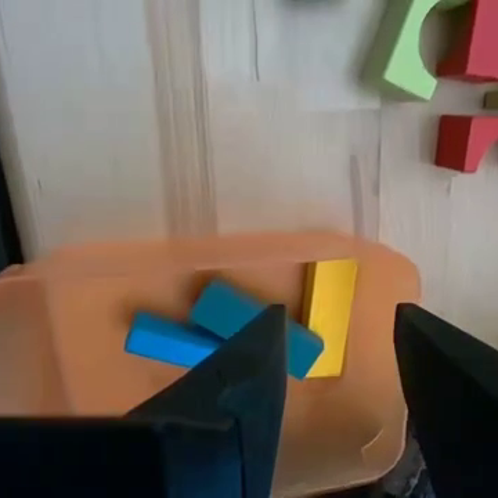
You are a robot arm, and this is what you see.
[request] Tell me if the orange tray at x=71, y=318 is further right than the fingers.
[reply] No
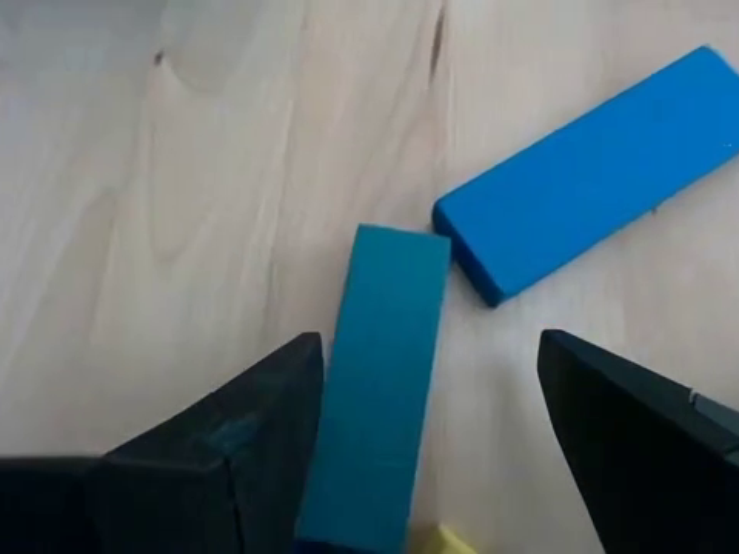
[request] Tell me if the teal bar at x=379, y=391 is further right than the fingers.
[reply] No
